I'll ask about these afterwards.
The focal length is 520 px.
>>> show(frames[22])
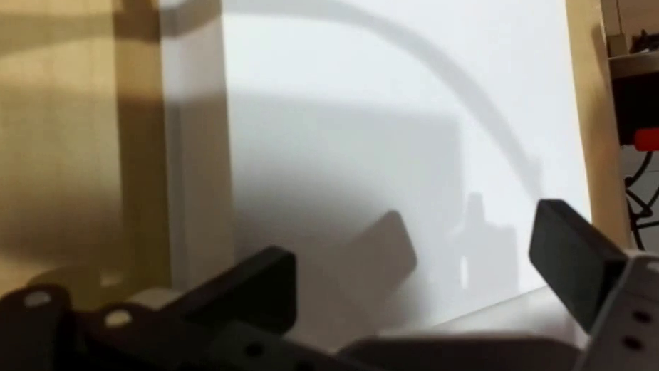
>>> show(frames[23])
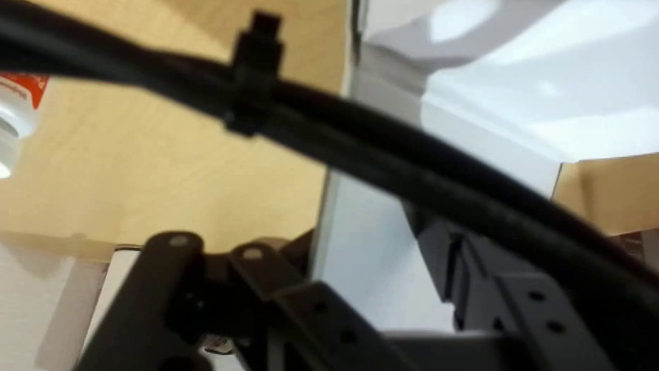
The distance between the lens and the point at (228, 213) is 60.1 centimetres.
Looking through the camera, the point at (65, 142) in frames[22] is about 13.0 centimetres away.
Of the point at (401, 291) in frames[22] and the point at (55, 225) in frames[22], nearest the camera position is the point at (55, 225) in frames[22].
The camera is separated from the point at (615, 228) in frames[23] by 48.0 centimetres.
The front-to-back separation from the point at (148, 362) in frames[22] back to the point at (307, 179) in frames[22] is 6.2 centimetres.
